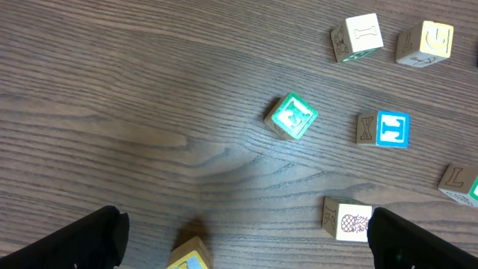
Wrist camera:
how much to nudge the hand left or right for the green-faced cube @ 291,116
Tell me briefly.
For the green-faced cube @ 291,116: 4.3 centimetres right.
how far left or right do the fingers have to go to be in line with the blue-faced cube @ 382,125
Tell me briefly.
Estimate: 12.5 centimetres right.
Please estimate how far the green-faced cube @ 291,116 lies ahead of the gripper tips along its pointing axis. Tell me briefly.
About 11.7 centimetres, forward only.
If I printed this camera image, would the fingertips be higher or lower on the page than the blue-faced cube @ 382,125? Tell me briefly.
In the camera image, the fingertips appear lower than the blue-faced cube @ 382,125.
